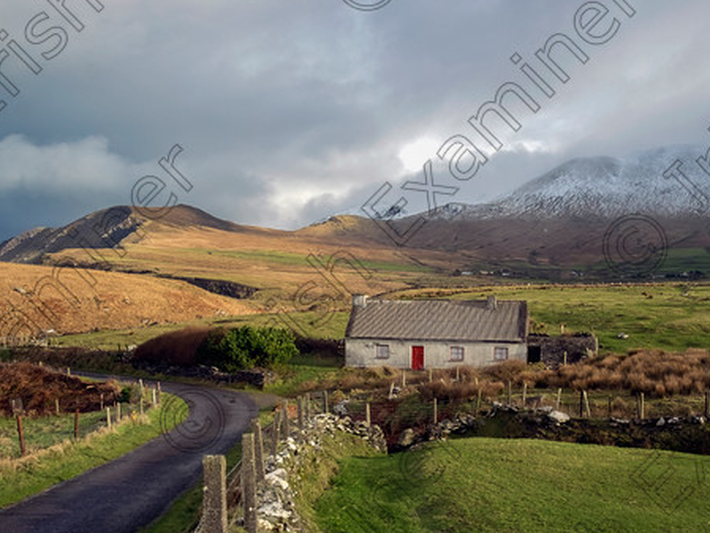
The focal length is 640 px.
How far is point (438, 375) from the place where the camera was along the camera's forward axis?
4767cm

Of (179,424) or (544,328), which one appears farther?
(544,328)

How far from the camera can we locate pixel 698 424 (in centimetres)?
2449

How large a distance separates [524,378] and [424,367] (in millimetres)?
13788

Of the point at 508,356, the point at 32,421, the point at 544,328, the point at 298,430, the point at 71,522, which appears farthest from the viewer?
the point at 544,328

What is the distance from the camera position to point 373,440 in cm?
2690

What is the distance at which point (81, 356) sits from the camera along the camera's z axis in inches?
2396

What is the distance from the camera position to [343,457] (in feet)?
73.8

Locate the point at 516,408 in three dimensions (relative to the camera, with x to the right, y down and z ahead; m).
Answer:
(7.71, 6.81, 29.28)

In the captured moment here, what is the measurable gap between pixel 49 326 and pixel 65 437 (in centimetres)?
6315

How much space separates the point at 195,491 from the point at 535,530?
10447mm

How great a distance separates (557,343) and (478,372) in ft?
27.9

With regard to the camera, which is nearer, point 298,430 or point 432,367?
point 298,430

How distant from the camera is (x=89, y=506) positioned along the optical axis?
18.2 meters

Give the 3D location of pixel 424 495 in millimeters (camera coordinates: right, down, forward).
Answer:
(1884, 6163, 16509)

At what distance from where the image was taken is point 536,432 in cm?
2714

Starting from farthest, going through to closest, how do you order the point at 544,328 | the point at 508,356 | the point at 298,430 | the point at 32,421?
the point at 544,328 > the point at 508,356 > the point at 32,421 > the point at 298,430

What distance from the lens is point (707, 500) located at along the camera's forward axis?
15.1 m

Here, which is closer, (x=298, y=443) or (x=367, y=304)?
(x=298, y=443)

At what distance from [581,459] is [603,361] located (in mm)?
26795

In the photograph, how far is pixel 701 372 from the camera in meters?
36.8

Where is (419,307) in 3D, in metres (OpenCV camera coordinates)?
(6.31, 4.07, 60.11)

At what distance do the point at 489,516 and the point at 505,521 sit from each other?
1.62ft
